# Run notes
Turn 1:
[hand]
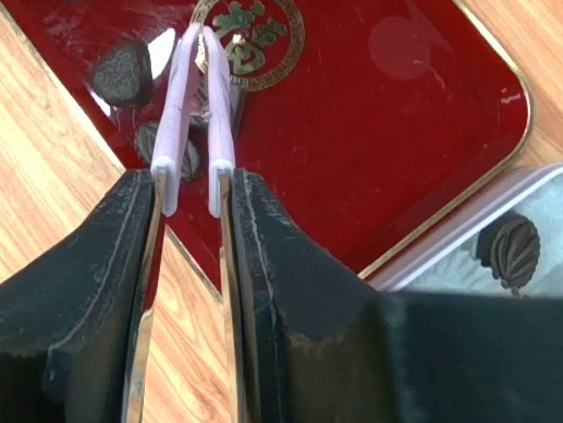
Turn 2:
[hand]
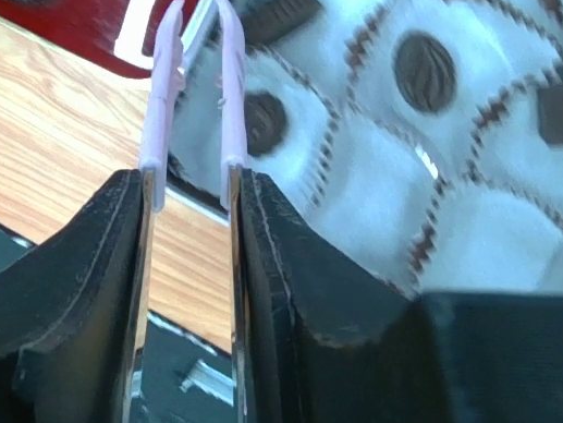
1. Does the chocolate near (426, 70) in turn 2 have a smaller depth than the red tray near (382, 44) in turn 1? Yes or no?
yes
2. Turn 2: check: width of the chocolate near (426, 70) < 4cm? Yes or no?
yes
